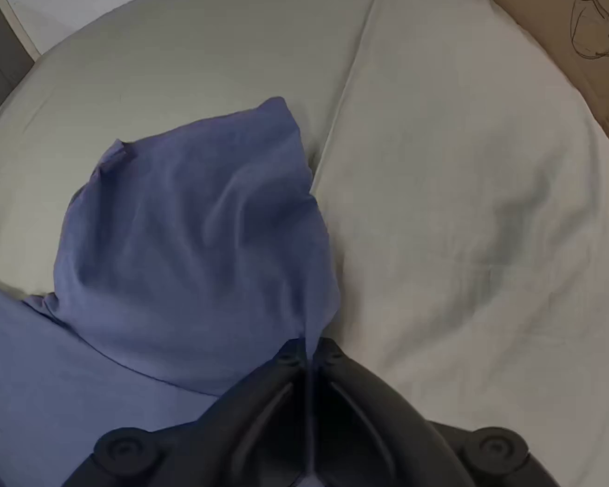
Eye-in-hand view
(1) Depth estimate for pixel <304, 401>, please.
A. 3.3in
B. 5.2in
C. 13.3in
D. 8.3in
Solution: A. 3.3in
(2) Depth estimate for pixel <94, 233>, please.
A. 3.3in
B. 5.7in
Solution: B. 5.7in
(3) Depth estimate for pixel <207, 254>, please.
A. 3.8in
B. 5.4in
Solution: B. 5.4in
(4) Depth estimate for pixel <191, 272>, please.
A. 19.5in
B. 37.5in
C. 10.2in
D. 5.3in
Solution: D. 5.3in
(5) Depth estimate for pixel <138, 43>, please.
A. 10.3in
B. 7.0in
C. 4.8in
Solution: A. 10.3in
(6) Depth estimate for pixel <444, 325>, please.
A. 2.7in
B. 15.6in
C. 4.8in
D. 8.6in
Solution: C. 4.8in
